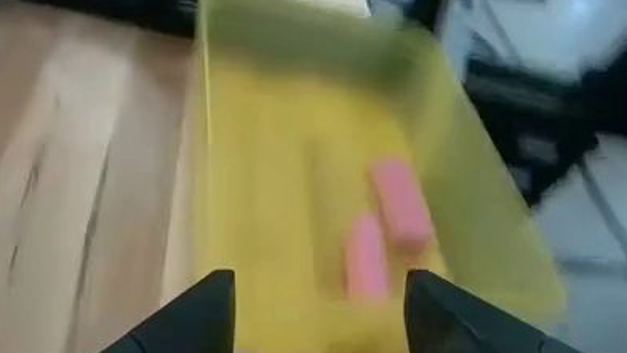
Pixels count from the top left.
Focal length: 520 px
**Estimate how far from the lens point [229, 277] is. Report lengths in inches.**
Close to 3.9 inches.

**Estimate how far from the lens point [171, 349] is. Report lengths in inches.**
Close to 2.7 inches.

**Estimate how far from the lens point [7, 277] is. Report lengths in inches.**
Close to 9.4 inches.

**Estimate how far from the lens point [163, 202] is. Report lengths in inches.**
Close to 11.9 inches.

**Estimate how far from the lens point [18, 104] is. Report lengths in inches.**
Close to 12.4 inches.

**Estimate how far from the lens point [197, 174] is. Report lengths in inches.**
Close to 12.9 inches.

